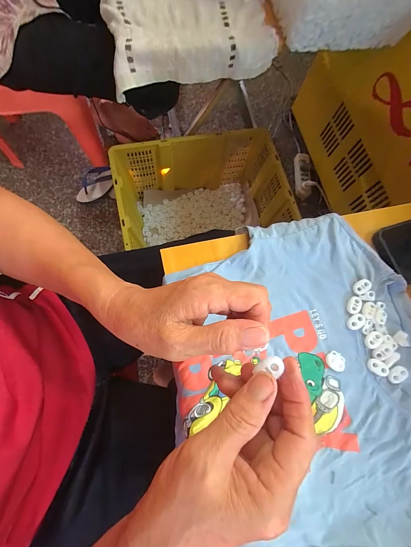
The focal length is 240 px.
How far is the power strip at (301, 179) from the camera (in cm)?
97.5
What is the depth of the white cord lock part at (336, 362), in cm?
27.9
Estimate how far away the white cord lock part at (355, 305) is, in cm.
29.9
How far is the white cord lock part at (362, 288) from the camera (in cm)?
30.3
